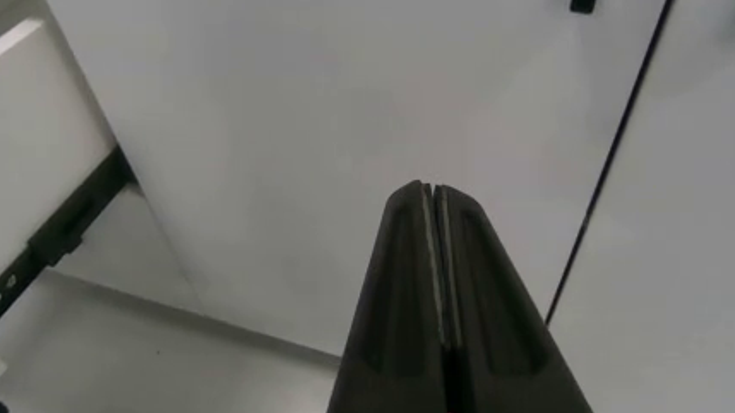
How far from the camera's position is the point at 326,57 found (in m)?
0.333

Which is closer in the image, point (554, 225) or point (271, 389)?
point (554, 225)

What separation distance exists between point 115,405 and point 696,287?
2.125 feet

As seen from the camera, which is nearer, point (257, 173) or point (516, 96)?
point (516, 96)

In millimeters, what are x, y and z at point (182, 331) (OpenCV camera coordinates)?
(-243, 166, 745)

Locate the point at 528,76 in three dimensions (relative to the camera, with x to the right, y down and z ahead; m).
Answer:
(0.087, -0.070, 0.298)

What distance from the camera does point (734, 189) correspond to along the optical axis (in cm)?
30.9

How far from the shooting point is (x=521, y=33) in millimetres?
282

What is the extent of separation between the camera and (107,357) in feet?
2.395

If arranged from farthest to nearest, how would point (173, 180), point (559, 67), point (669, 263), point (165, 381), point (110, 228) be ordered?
point (165, 381)
point (110, 228)
point (173, 180)
point (669, 263)
point (559, 67)

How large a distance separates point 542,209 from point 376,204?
0.121 m

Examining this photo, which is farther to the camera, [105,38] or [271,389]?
[271,389]

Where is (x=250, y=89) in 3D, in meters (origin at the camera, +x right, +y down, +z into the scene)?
(-0.076, -0.076, 0.372)

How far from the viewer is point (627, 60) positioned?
27.4 centimetres

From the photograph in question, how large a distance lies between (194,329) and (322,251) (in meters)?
0.345

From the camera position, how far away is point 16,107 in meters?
0.399

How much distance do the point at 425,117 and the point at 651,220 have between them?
157mm

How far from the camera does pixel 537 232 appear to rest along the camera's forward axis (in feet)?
1.267

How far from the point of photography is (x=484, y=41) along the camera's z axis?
292 millimetres

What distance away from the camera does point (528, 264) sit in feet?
1.363

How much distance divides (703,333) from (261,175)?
357 millimetres

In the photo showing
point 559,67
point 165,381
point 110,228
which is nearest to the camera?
point 559,67

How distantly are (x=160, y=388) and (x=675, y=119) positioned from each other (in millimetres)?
646
